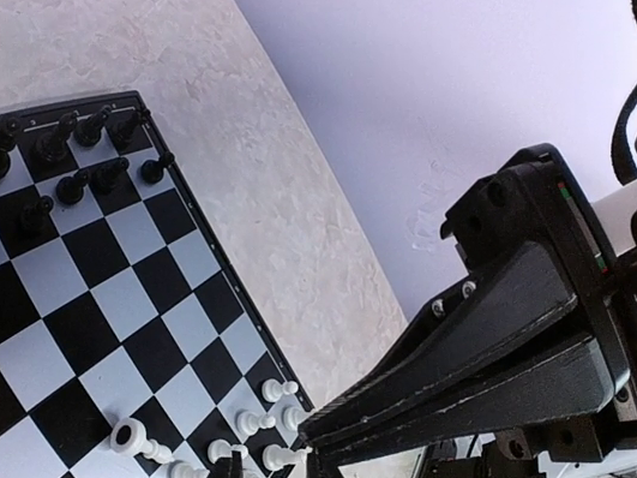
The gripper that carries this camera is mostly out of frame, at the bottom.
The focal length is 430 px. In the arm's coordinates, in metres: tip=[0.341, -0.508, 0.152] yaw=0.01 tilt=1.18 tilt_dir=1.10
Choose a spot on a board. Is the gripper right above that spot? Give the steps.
Board: at (29, 342)
Spot straight below the gripper: (75, 465)
Error right in the picture ≈ -0.030 m
Error up in the picture ≈ 0.052 m
Picture right, in the arm's axes = (cos(yaw), sin(yaw)) = (cos(0.01), sin(0.01)) = (1.000, 0.010)
Picture up, in the arm's axes = (-sin(yaw), cos(yaw)) = (-0.010, 1.000)
Move = error right × picture right + error up × picture up = -0.030 × (1.000, 0.010) + 0.052 × (-0.010, 1.000) = (-0.031, 0.052) m
Goal = tip + move = (0.341, -0.508) + (-0.031, 0.052) = (0.310, -0.456) m
Distance to move = √((-0.031)² + 0.052²) = 0.061 m
Lined up (within 0.02 m)? 0.061 ≥ 0.02, so no
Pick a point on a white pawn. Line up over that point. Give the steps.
White pawn: at (274, 390)
Spot straight below the gripper: (75, 465)
Error right in the picture ≈ 0.130 m
Error up in the picture ≈ 0.058 m
Picture right, in the arm's axes = (cos(yaw), sin(yaw)) = (cos(0.01), sin(0.01)) = (1.000, 0.010)
Picture up, in the arm's axes = (-sin(yaw), cos(yaw)) = (-0.010, 1.000)
Move = error right × picture right + error up × picture up = 0.130 × (1.000, 0.010) + 0.058 × (-0.010, 1.000) = (0.129, 0.059) m
Goal = tip + move = (0.341, -0.508) + (0.129, 0.059) = (0.470, -0.449) m
Distance to move = √(0.129² + 0.059²) = 0.142 m
Already lined up (within 0.02 m)? 0.142 ≥ 0.02, so no
